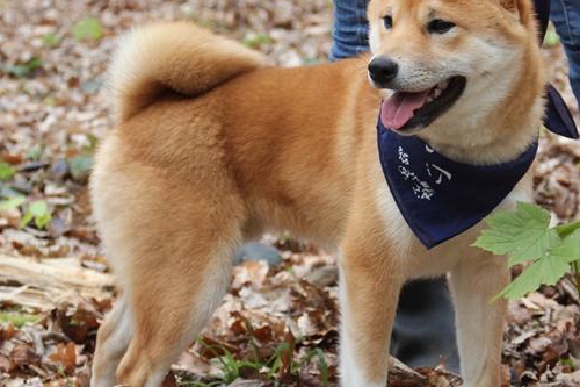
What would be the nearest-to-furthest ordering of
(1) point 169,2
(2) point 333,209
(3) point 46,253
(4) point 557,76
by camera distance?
(2) point 333,209
(3) point 46,253
(4) point 557,76
(1) point 169,2

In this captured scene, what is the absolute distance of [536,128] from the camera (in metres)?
2.56

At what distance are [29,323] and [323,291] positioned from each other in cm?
127

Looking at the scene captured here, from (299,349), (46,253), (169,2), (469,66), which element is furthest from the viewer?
(169,2)

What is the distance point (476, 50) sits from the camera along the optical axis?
2.38 metres

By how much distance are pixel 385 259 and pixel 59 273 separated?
6.37 ft

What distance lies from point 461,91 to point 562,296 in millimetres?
1486

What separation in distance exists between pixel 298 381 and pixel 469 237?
0.91 m

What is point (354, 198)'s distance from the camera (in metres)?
2.71

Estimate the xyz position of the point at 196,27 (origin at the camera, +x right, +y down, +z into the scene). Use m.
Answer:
(-0.35, -0.63, 3.09)

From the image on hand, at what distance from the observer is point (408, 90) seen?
7.70 ft

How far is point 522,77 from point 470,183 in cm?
37

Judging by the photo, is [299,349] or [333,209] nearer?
[333,209]

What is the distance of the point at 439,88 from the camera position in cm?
241

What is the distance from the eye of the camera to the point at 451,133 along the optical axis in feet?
8.19

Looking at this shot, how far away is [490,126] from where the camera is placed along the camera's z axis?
2472 mm

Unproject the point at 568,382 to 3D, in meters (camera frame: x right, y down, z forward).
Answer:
(0.96, 0.65, 2.74)

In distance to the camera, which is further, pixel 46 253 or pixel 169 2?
pixel 169 2

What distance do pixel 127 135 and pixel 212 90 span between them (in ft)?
1.18

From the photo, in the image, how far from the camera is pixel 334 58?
3298 mm

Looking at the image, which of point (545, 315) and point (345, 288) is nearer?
point (345, 288)

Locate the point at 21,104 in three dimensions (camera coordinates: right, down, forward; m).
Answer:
(-1.98, -0.66, 6.15)

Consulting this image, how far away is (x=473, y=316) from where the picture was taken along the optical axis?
2.75m
